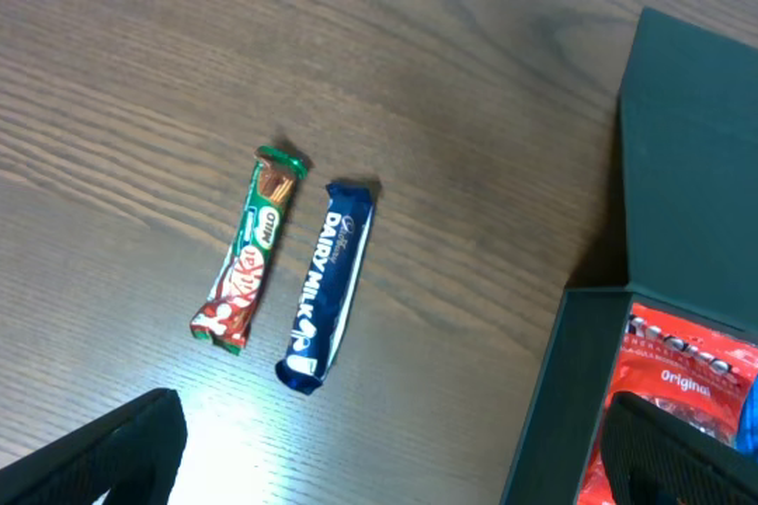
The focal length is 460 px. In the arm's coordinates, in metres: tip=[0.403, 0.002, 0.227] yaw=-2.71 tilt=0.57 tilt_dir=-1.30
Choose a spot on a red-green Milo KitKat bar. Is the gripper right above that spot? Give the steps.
Red-green Milo KitKat bar: pixel (219, 323)
Going straight down, the gripper lands at: (353, 332)
Offset right in the image ≈ -0.088 m
Offset up in the image ≈ 0.007 m
Image right, in the arm's axes = (cos(yaw), sin(yaw)) = (cos(-2.71), sin(-2.71)) = (-0.908, -0.418)
Image up, in the arm's axes = (-sin(yaw), cos(yaw)) = (0.418, -0.908)
Move = offset right * image right + offset up * image up = -0.088 * (-0.908, -0.418) + 0.007 * (0.418, -0.908) = (0.083, 0.030) m
Target = tip + move = (0.403, 0.002) + (0.083, 0.030) = (0.486, 0.032) m
Length of the move = sqrt(0.083^2 + 0.030^2) = 0.088 m
Lined up (within 0.02 m)? 0.088 >= 0.02, so no
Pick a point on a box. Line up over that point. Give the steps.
Box: pixel (727, 111)
Going straight down, the gripper lands at: (353, 332)
Offset right in the image ≈ 0.295 m
Offset up in the image ≈ 0.178 m
Image right, in the arm's axes = (cos(yaw), sin(yaw)) = (cos(-2.71), sin(-2.71)) = (-0.908, -0.418)
Image up, in the arm's axes = (-sin(yaw), cos(yaw)) = (0.418, -0.908)
Move = offset right * image right + offset up * image up = 0.295 * (-0.908, -0.418) + 0.178 * (0.418, -0.908) = (-0.193, -0.285) m
Target = tip + move = (0.403, 0.002) + (-0.193, -0.285) = (0.210, -0.283) m
Length of the move = sqrt((-0.193)^2 + (-0.285)^2) = 0.344 m
Lined up already (within 0.02 m)? 0.344 >= 0.02, so no
